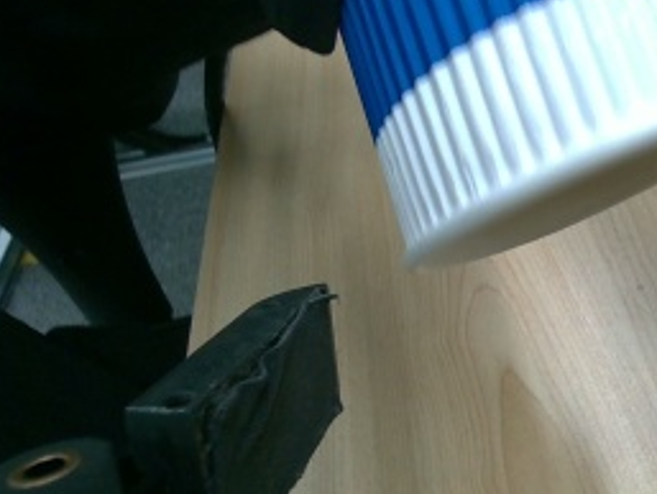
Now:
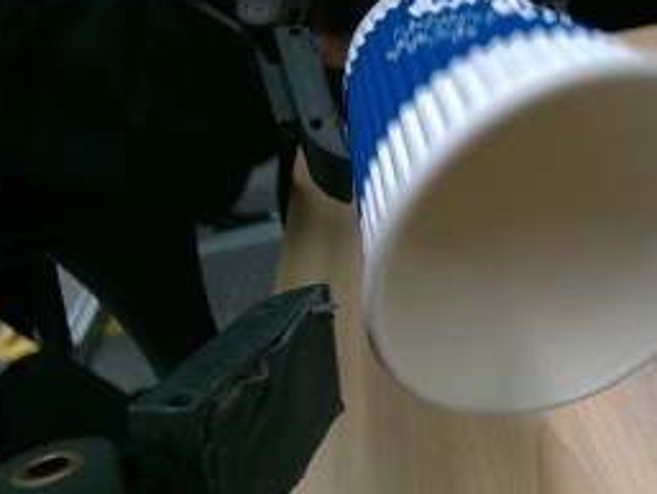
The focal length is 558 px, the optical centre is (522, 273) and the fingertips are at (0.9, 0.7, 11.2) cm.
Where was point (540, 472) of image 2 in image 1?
[504, 418]
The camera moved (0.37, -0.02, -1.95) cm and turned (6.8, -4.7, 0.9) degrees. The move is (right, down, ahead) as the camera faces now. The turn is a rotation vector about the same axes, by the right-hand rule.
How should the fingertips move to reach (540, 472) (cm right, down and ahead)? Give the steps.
Match in image 1: (504, 418)
Lens distortion: small
Without the rotation = (504, 418) rotated by (-6.8, 4.7, -0.9) degrees = (553, 491)
Disparity in y = 491 − 472 = 19 px
Pixels from centre = 491 − 273 = 218 px
Depth = (focal length × move down − pixels from centre × move ahead) ÷ disparity = (558 × (-0.02) − 218 × (-1.95)) ÷ 19 = (-11.16 − (-425.1)) ÷ 19 = 413.94 ÷ 19 = 21.8 cm
Right of the camera = (x − centre x) × depth ÷ focal length = (540 − 522) × 21.8 ÷ 558 = 0.7 cm
Down from the camera = (y − centre y) × depth ÷ focal length = (472 − 273) × 21.8 ÷ 558 = 7.8 cm
Offset = (right, down, depth) − fingertips = (0.7, 7.8, 21.8) − (0.9, 0.7, 11.2) = (-0.2, 7.1, 10.6) cm
Between the fingers? no
